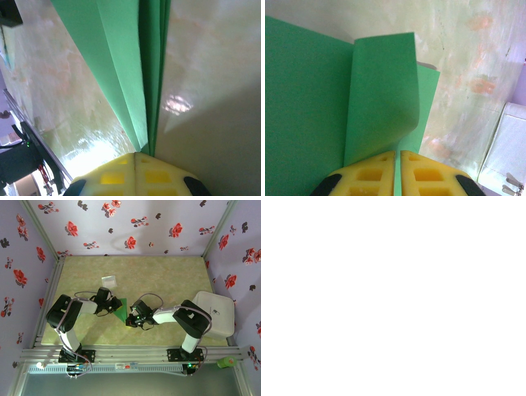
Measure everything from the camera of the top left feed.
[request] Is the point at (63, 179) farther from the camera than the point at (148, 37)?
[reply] yes
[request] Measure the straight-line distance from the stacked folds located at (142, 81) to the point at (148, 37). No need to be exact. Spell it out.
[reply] two centimetres
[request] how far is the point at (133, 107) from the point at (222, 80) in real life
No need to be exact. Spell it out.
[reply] five centimetres
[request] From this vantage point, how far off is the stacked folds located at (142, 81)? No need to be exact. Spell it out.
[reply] seven centimetres
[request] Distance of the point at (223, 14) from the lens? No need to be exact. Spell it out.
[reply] four centimetres
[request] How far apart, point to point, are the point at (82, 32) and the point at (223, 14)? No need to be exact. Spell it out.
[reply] eight centimetres
